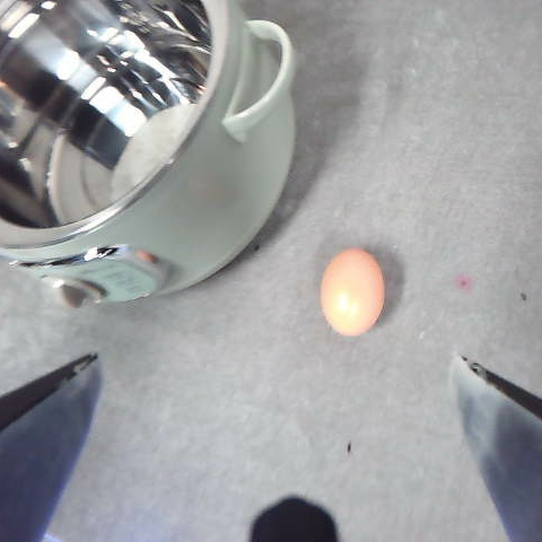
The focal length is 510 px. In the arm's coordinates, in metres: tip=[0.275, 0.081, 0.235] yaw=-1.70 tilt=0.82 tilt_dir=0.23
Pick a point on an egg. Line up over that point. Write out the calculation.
Egg: at (352, 291)
Going straight down, the gripper lands at: (402, 432)
Error right in the image ≈ -0.021 m
Error up in the image ≈ 0.084 m
Image right, in the arm's axes = (cos(yaw), sin(yaw)) = (cos(-1.70), sin(-1.70)) = (-0.129, -0.992)
Image up, in the arm's axes = (-sin(yaw), cos(yaw)) = (0.992, -0.129)
Move = error right × image right + error up × image up = -0.021 × (-0.129, -0.992) + 0.084 × (0.992, -0.129) = (0.086, 0.010) m
Target = tip + move = (0.275, 0.081) + (0.086, 0.010) = (0.361, 0.091) m
Length of the move = √(0.086² + 0.010²) = 0.087 m
Already lined up (within 0.02 m)? 0.087 ≥ 0.02, so no
